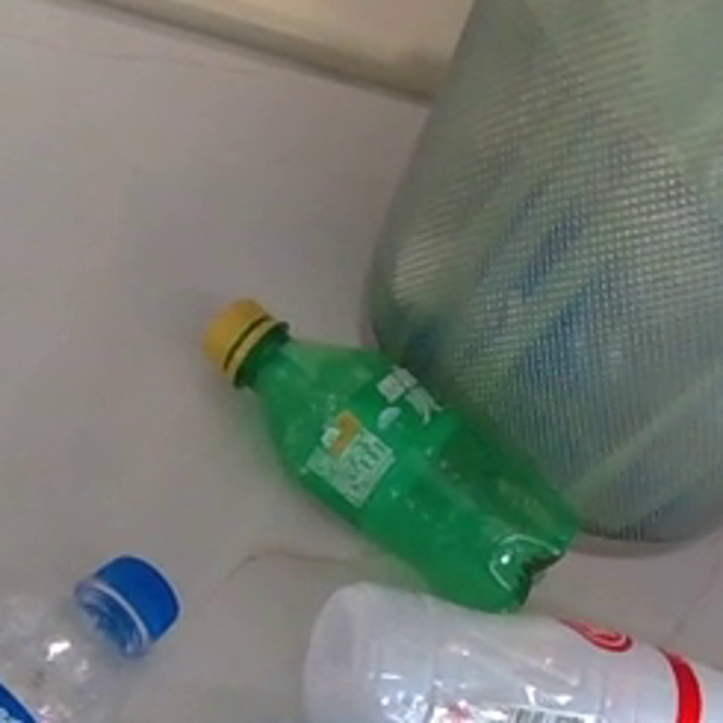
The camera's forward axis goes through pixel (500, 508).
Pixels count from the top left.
Q1. position of the white-capped bottle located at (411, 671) wrt camera, x right, y up, z forward, units cm?
A1. (-2.9, -5.3, 37.9)

